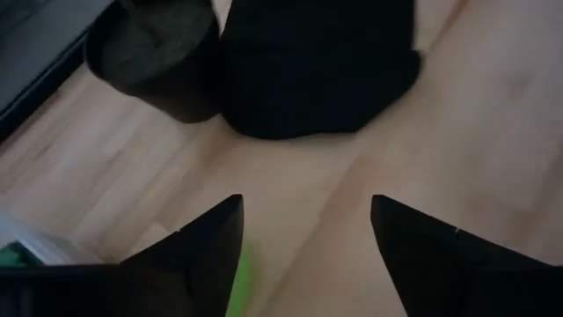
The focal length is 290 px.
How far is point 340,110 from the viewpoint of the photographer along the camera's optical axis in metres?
0.286

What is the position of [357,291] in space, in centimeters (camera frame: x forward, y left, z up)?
(22.6, -5.9, -10.3)

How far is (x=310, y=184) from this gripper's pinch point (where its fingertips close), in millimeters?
158

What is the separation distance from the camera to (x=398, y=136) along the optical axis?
0.894ft

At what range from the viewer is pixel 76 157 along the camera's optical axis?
1.077ft

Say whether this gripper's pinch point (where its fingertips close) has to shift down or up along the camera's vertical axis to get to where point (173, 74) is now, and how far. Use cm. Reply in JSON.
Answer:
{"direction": "up", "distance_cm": 9.3}

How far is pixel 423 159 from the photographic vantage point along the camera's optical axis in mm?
259

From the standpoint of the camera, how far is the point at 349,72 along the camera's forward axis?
0.991ft

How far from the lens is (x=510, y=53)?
28.8cm

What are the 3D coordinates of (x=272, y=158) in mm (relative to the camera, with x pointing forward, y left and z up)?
(285, 11, 4)

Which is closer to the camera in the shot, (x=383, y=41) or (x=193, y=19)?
(x=193, y=19)

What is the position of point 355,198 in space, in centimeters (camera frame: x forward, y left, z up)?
(25.5, -6.5, -3.3)

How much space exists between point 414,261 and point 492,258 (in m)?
0.021

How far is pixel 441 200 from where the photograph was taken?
0.243 meters

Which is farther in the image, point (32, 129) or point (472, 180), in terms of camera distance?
point (32, 129)

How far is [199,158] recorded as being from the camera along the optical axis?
0.978 feet

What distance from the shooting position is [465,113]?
0.270 meters

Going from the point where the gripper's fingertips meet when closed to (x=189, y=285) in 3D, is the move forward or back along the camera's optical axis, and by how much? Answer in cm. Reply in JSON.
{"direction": "back", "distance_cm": 4.9}

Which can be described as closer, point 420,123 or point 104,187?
point 420,123

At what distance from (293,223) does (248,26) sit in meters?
0.253

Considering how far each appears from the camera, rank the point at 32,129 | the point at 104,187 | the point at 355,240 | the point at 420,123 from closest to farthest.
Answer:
the point at 355,240 < the point at 420,123 < the point at 104,187 < the point at 32,129

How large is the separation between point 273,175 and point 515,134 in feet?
0.737

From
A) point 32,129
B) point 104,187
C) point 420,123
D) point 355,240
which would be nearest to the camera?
point 355,240

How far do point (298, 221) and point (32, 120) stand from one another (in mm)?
377

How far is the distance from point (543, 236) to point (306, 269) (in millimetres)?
187

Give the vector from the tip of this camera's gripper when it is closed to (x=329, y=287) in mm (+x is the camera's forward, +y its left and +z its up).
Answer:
(121, -27, -83)

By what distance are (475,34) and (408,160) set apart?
17.0 centimetres
